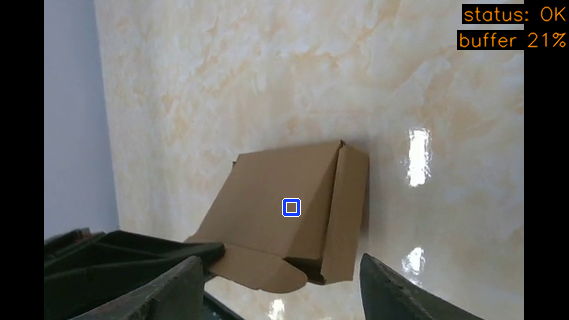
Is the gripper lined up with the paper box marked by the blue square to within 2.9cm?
No.
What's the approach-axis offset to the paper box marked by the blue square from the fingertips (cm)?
~6.7cm.
